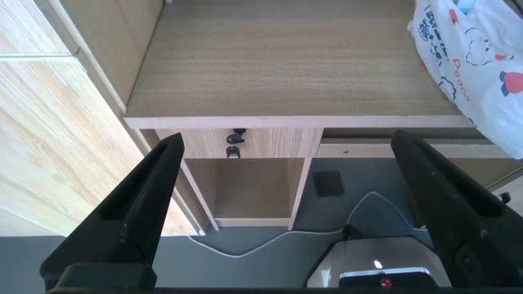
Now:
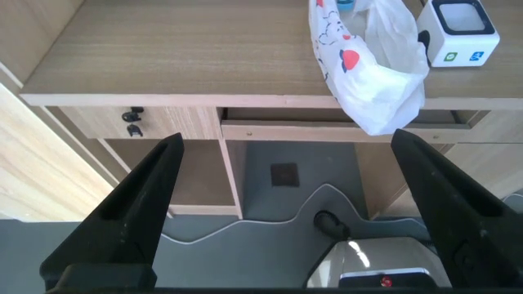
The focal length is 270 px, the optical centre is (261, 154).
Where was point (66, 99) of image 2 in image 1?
[172, 122]
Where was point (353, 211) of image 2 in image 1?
[403, 219]
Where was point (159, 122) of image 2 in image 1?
[257, 142]
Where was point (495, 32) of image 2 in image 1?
out of view
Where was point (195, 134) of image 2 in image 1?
[289, 153]
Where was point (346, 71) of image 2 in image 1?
[507, 94]
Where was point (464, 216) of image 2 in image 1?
on the gripper
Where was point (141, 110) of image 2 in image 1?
[243, 131]
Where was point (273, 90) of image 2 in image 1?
[394, 110]
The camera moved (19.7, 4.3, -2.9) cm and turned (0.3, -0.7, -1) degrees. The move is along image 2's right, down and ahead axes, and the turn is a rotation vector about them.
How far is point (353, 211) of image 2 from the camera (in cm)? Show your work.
Same point in image 1: (403, 219)
Lens distortion: small
With the camera's turn undone = (403, 219) rotated by (-0.3, 0.7, 1) degrees = (406, 223)
Disparity in x = 406 - 353 = 53 px
Pixels from centre = 406 - 261 = 145 px
Depth = (focal length · move right - pixels from centre · move ahead) / disparity = (270 · 19.7 - 145 · (-2.9)) / 53 = (5319 - (-420.5)) / 53 = 5739.5 / 53 = 108.3 cm
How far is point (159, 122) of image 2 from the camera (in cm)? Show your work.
Same point in image 1: (257, 142)
Lens distortion: small
With the camera's turn undone = (257, 142) rotated by (-0.3, 0.7, 1) degrees = (260, 143)
Disparity in x = 260 - 159 = 101 px
Pixels from centre = 260 - 261 = -1 px
Depth = (focal length · move right - pixels from centre · move ahead) / disparity = (270 · 19.7 - (-1) · (-2.9)) / 101 = (5319 - 2.9) / 101 = 5316.1 / 101 = 52.6 cm
